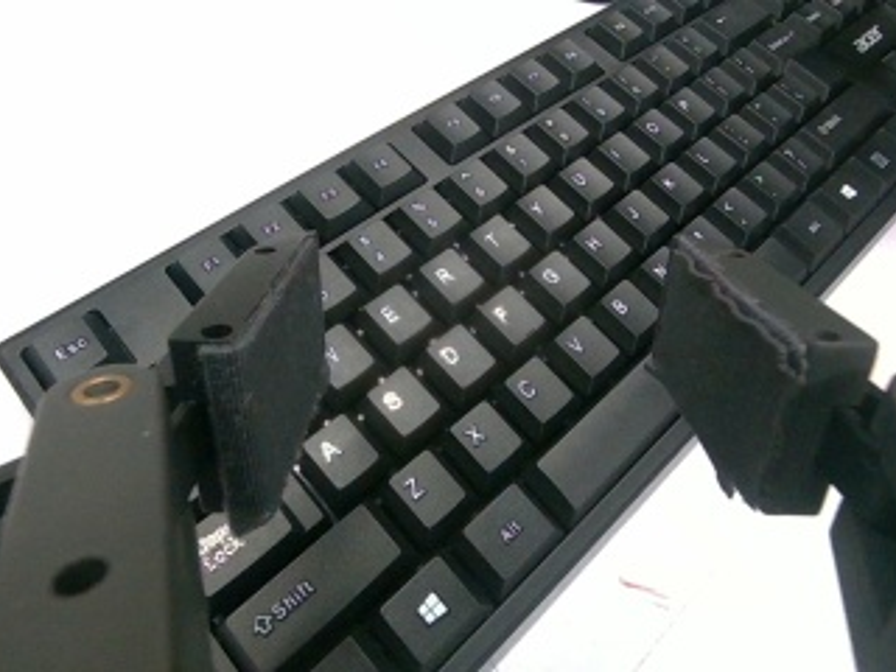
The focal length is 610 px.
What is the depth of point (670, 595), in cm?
15.2
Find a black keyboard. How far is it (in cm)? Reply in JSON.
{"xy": [740, 124], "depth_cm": 20.8}
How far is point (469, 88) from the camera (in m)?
0.199
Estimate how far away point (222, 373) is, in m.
0.075
